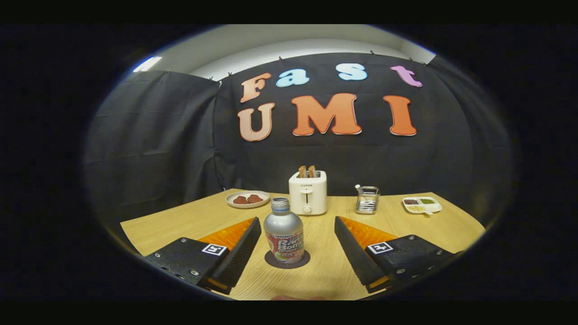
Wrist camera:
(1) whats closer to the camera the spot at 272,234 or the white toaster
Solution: spot at 272,234
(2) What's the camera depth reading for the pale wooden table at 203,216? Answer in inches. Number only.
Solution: 19.1
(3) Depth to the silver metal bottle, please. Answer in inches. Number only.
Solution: 8.5
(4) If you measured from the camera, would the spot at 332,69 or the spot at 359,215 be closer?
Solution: spot at 359,215
